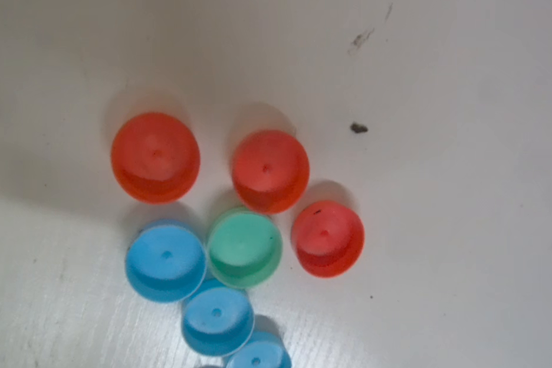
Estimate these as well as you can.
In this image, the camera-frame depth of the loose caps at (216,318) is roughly 5.7 in.
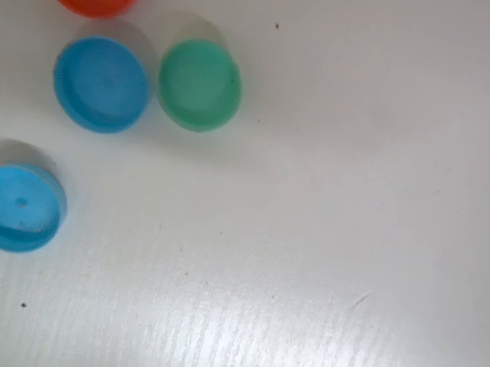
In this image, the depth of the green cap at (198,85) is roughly 5.4 in.
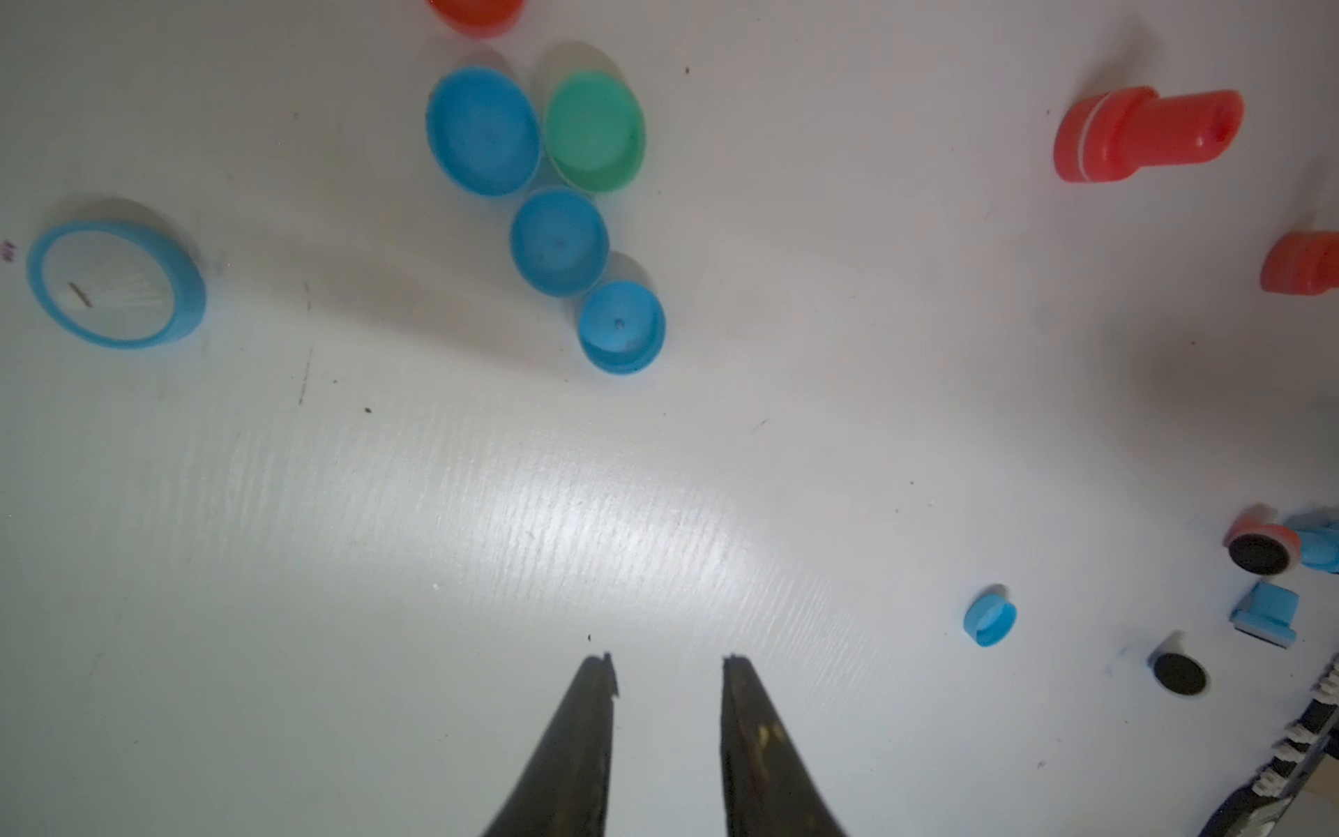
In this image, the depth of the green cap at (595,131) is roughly 4.8 in.
